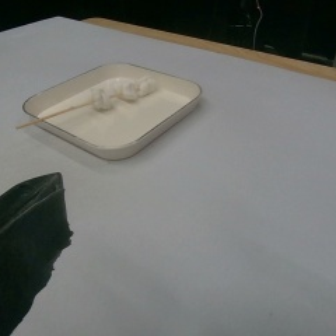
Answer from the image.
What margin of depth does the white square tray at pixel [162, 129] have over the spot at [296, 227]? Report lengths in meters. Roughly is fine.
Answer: 0.09
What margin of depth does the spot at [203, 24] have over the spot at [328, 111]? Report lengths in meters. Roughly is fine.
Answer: 1.26
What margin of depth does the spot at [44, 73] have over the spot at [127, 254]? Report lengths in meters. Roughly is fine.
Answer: 0.23
